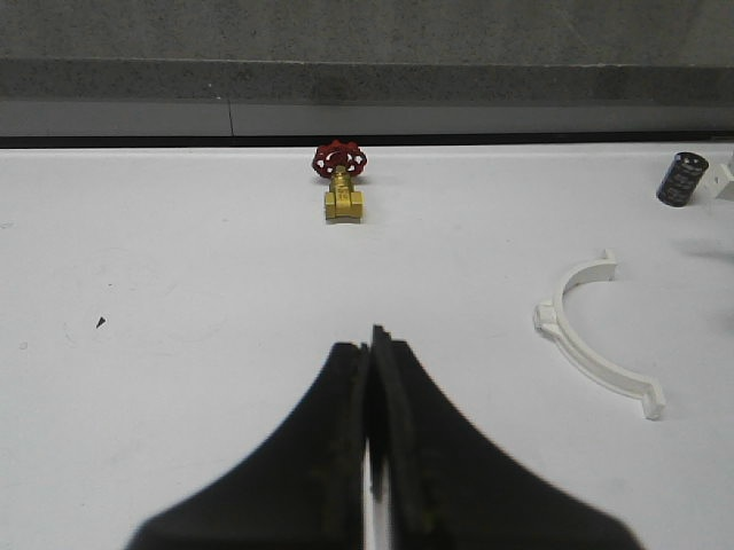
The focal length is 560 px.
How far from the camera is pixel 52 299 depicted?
43.2 cm

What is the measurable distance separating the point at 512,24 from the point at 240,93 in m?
0.303

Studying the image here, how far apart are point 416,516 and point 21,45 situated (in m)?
0.599

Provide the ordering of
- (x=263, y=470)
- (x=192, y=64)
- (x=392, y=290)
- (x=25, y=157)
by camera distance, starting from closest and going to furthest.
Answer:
(x=263, y=470), (x=392, y=290), (x=192, y=64), (x=25, y=157)

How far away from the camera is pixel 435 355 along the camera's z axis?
0.415 metres

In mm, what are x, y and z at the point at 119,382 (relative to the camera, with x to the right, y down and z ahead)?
(-168, 90, 384)

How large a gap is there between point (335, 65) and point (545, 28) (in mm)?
245

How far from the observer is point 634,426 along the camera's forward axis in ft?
1.245

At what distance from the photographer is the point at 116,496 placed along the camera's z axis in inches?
12.98

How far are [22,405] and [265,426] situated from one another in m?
0.159

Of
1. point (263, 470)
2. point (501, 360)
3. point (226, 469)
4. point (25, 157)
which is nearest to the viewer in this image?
point (263, 470)

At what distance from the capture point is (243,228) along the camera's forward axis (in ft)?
1.654

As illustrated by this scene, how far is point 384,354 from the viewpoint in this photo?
11.4 cm

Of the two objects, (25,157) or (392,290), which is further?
(25,157)

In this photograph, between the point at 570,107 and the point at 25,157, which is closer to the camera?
the point at 25,157

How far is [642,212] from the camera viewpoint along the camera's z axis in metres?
0.548

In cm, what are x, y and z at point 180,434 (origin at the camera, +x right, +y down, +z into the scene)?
(-11.9, 11.8, 35.9)

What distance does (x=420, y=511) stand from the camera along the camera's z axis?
64mm

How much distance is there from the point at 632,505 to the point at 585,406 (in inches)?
2.68

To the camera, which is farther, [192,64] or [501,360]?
[192,64]

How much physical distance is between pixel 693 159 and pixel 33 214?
1.966 feet

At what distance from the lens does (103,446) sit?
351 mm

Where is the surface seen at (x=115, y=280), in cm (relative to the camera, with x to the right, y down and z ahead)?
(-20.1, 2.4, 45.0)
